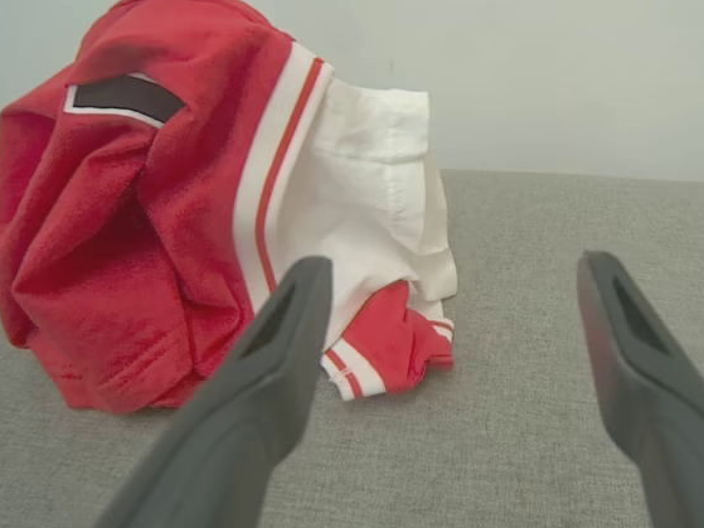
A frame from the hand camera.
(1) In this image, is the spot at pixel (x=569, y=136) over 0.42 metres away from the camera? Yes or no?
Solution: Yes.
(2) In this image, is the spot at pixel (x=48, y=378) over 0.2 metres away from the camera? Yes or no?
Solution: Yes.
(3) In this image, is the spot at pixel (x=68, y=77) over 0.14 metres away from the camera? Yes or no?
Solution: Yes.
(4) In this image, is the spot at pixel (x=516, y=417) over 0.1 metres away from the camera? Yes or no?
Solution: Yes.
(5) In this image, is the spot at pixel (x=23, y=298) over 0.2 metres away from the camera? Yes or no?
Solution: Yes.
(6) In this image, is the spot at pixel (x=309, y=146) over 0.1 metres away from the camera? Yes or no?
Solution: Yes.
